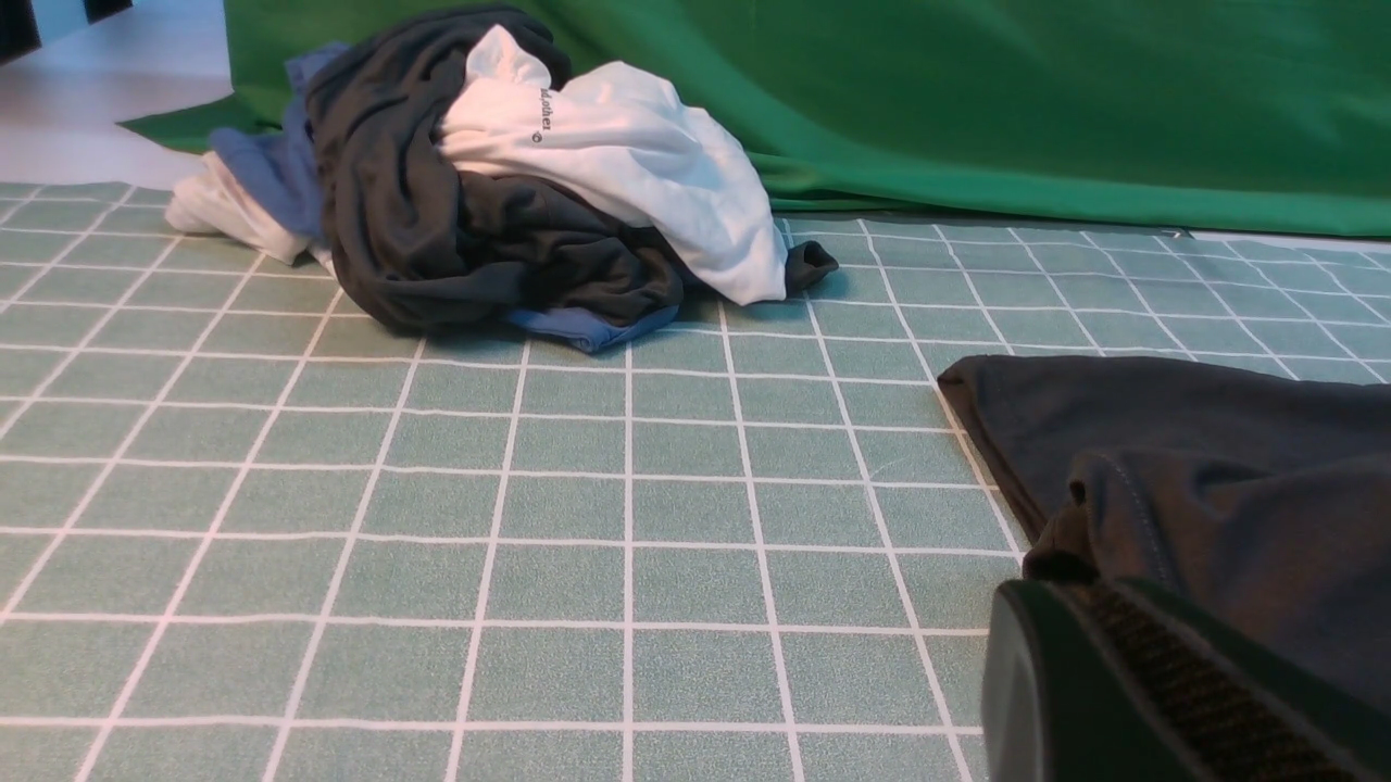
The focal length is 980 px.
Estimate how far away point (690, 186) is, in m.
0.499
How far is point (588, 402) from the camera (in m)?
0.428
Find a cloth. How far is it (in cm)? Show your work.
Location: (605, 137)
Endpoints: (465, 78), (775, 227)
Size in pixels = √((775 − 465)² + (227 − 78)²) = 344 px
Real size ≈ 17.4 cm
Distance = focal length × real size ÷ size in pixels = 980 × 17.4 ÷ 344 = 49.6 cm
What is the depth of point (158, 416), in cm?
39.5
